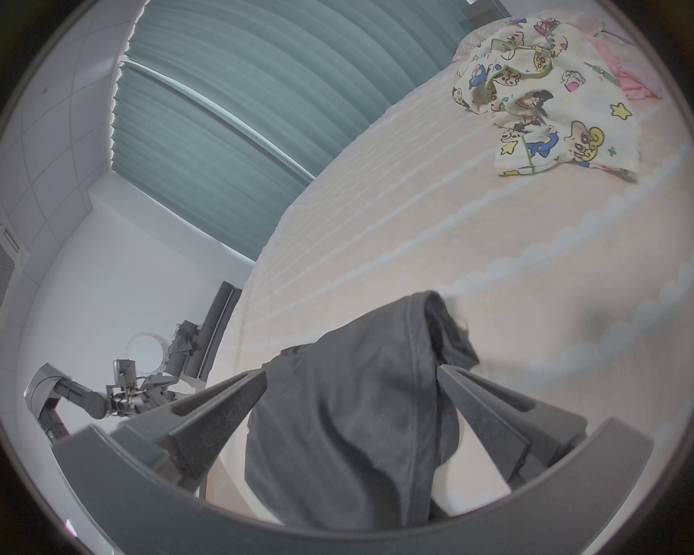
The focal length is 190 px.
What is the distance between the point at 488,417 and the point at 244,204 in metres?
2.199

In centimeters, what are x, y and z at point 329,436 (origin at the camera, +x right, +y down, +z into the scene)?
(-1.4, 12.9, 12.5)

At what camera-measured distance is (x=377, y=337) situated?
146 millimetres

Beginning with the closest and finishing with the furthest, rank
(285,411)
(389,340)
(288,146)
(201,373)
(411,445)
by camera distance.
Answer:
(411,445) < (389,340) < (285,411) < (288,146) < (201,373)

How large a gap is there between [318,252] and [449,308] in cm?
31.7

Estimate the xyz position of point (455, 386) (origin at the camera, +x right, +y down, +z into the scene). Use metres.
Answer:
(0.049, 0.048, 0.069)

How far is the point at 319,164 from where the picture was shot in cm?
139.9

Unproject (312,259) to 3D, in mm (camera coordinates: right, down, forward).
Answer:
(-75, -43, 413)

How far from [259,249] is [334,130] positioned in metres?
1.692

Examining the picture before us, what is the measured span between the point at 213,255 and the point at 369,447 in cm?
268.4

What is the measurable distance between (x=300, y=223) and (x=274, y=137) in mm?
1087

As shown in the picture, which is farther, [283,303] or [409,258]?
[283,303]

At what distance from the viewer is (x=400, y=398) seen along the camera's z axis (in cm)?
11.1

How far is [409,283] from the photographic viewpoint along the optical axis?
0.602 feet

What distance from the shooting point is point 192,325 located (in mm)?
1683

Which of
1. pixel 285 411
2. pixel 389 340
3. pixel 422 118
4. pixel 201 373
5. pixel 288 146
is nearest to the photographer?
pixel 389 340

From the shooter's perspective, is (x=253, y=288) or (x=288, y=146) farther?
(x=288, y=146)

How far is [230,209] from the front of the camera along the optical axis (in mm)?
1795

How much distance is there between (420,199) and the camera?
23.3 centimetres

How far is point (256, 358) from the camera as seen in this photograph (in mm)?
389

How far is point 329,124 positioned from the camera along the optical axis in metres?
1.129

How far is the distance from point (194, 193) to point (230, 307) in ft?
4.584

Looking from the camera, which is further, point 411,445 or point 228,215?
point 228,215
